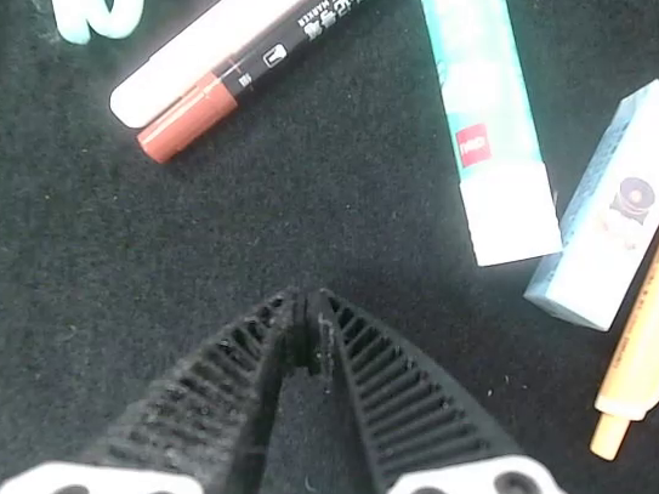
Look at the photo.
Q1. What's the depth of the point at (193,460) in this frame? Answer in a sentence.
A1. From the lens, the point at (193,460) is about 0.084 m away.

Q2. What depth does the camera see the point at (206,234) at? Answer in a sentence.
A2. The depth at the point at (206,234) is 0.143 m.

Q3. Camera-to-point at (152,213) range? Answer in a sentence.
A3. Along the camera's viewing axis, the point at (152,213) is 0.144 m out.

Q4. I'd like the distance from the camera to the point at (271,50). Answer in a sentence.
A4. The point at (271,50) is at a depth of 0.139 m.

